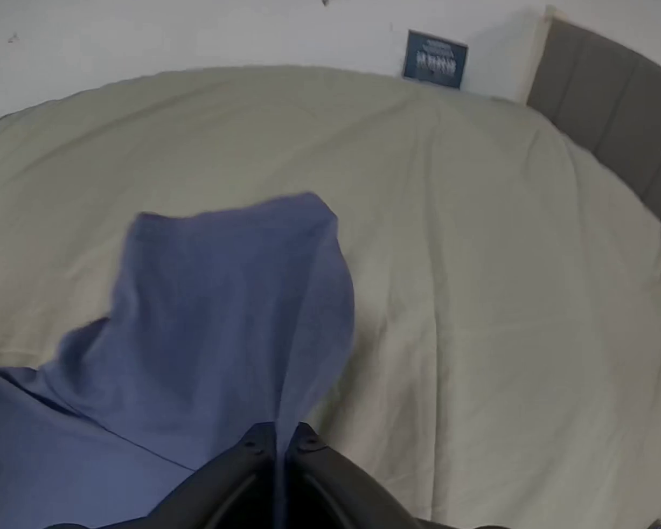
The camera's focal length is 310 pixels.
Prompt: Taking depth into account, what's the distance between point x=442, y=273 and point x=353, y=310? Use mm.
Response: I'd say 84 mm.

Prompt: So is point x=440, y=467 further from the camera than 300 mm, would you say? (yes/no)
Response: No.

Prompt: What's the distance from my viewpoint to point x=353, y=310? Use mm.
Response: 165 mm or so.

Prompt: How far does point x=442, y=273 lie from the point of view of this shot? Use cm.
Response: Depth: 21.1 cm.

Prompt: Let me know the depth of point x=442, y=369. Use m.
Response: Somewhere near 0.165 m.

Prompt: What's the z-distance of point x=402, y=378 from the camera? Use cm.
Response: 15.9 cm.

